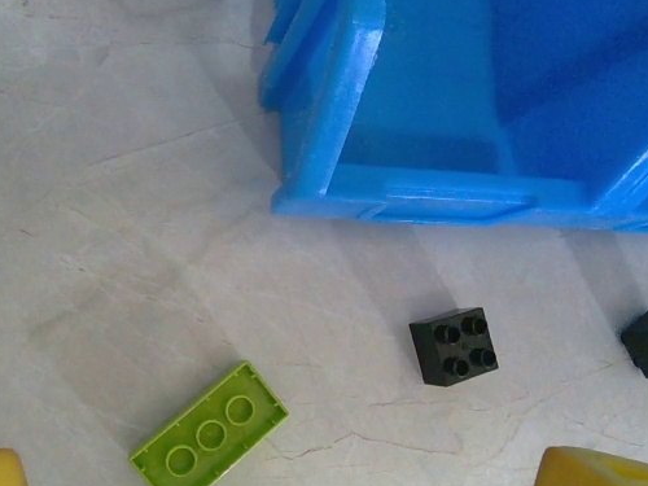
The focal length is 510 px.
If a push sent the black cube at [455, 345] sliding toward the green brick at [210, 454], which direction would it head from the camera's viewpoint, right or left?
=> Left.
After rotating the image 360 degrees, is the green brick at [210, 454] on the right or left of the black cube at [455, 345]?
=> Left.
